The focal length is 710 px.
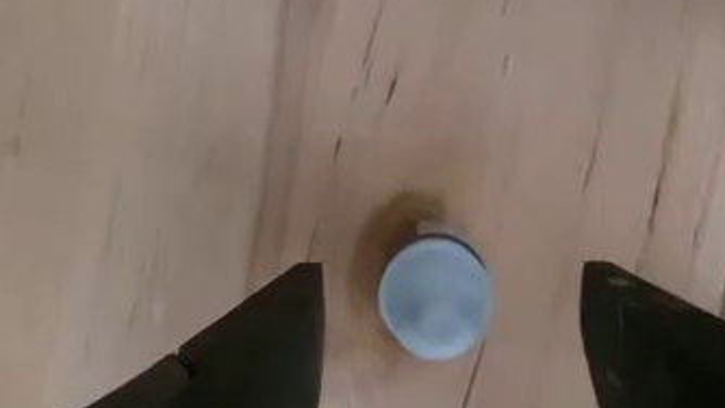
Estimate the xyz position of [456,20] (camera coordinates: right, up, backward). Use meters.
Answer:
(0.019, 0.037, -0.141)

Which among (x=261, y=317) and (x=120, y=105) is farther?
(x=120, y=105)

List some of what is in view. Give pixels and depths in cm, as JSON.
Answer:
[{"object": "white cap", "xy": [435, 298], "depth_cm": 11.1}]

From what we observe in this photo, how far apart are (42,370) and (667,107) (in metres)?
0.143

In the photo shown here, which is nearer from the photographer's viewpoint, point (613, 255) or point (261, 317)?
point (261, 317)

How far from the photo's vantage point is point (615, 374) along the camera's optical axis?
0.303ft

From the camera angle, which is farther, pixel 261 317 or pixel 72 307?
pixel 72 307

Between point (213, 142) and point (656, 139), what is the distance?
0.296 feet

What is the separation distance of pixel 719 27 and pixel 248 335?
113mm

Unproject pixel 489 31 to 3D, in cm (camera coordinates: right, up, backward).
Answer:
(2.6, 3.5, -14.1)

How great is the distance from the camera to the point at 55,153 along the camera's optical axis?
0.506ft

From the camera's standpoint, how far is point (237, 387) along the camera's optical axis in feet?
0.226

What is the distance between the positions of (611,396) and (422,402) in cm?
6.1

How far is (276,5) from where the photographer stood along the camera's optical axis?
0.144 meters

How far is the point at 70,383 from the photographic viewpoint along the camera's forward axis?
156 mm

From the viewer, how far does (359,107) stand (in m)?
0.144

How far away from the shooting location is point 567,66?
14.0 centimetres

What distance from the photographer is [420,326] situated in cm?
11.3
